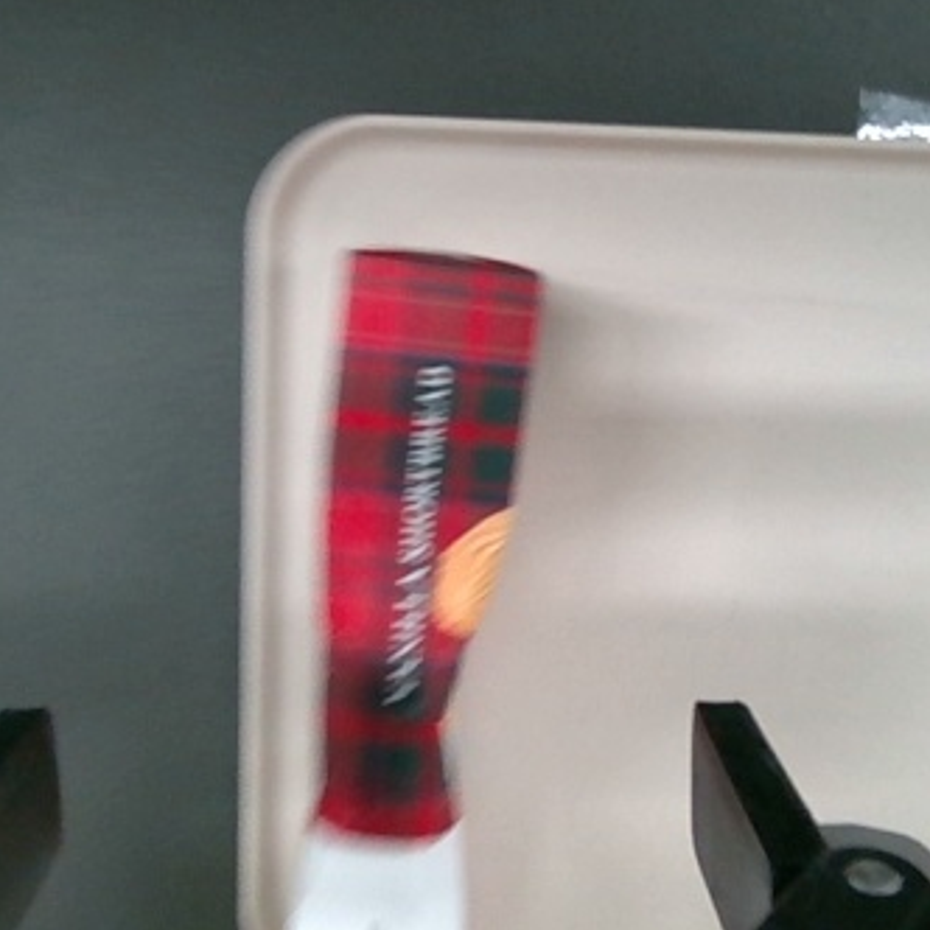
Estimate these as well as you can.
The gap from the gripper tips to the box located at <424, 547> is around 5.9 cm.
